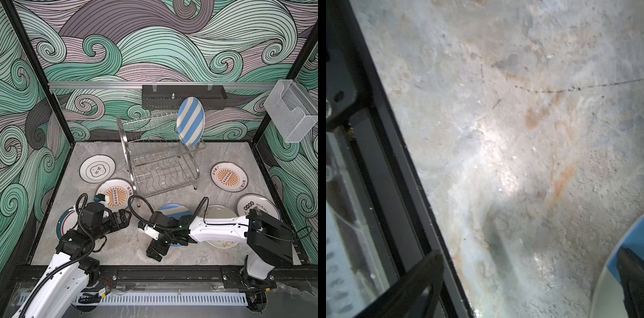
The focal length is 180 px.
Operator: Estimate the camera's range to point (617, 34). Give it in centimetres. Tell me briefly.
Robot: 8.7 centimeters.
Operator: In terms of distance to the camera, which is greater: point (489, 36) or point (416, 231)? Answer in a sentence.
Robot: I'd go with point (416, 231).
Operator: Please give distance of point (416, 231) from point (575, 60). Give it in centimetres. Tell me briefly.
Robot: Roughly 16.0 centimeters.
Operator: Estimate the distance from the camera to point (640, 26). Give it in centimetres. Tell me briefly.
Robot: About 8.2 centimeters.
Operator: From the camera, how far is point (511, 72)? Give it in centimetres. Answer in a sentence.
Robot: The camera is 11.7 centimeters from point (511, 72).
